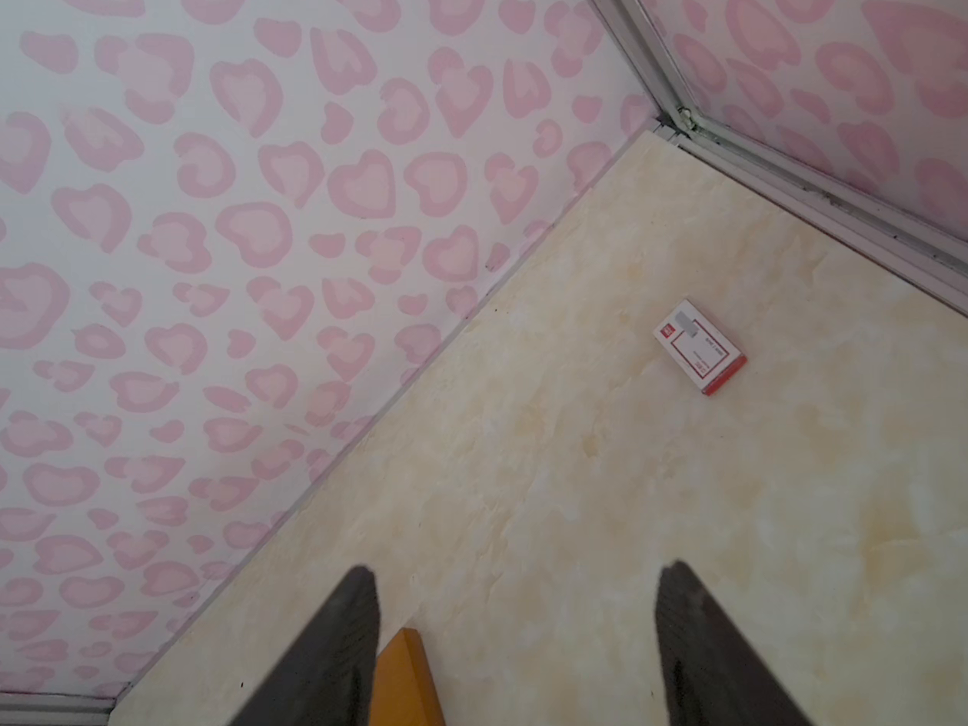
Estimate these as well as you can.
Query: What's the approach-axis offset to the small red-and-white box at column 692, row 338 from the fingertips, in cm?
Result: 29.3cm
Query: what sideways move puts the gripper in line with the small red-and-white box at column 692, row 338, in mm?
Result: Right by 142mm
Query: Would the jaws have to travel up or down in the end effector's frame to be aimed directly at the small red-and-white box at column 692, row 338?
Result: Down
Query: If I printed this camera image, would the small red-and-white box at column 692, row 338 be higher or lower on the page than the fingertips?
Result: Higher
